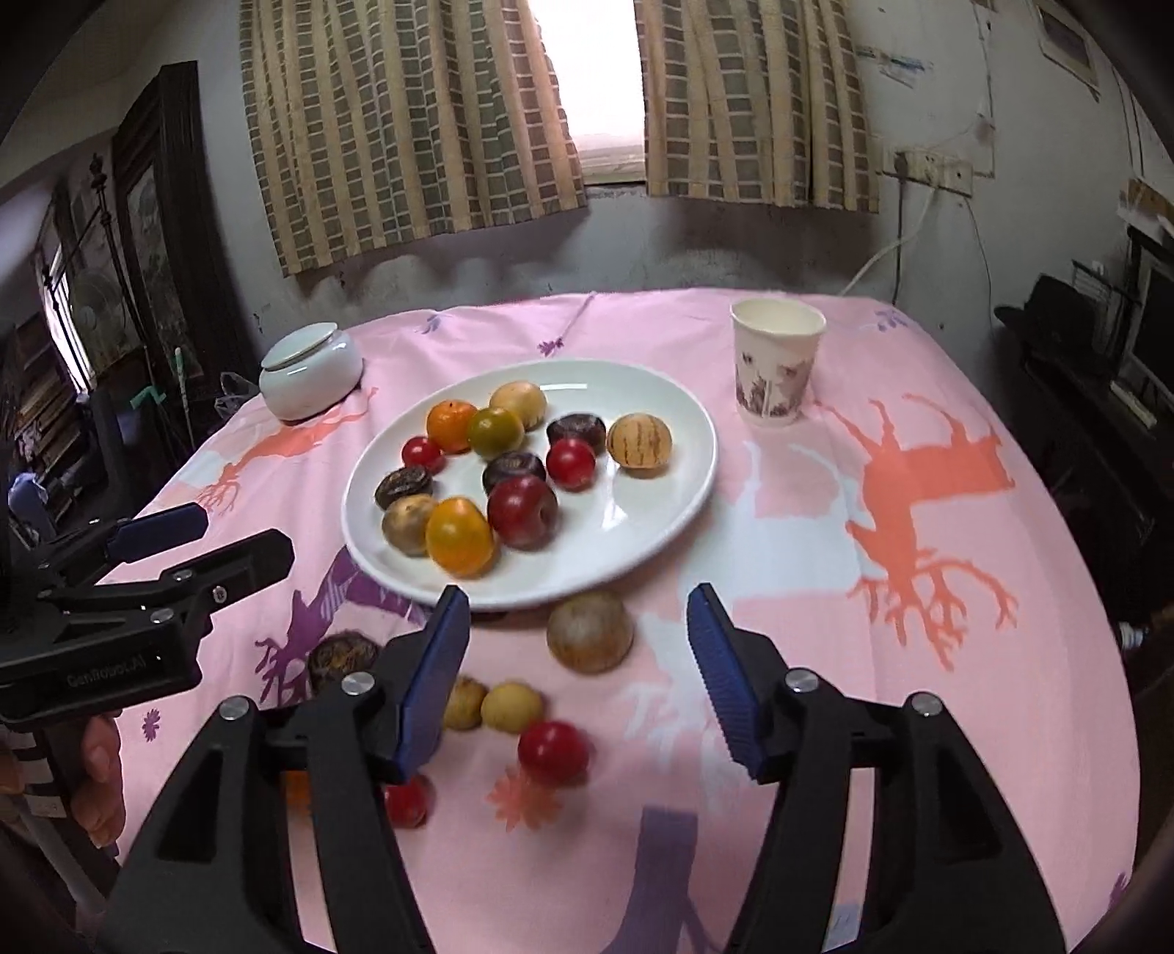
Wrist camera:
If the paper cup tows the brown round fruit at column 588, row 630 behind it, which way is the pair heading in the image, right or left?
Right.

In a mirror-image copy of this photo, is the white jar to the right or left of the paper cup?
Right.

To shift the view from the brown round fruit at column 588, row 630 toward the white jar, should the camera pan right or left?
Left.

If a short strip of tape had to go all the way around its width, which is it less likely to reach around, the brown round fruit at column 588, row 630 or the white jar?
The white jar.

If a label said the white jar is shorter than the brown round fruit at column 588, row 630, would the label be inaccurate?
Yes.

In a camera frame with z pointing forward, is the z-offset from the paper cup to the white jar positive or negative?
Positive.

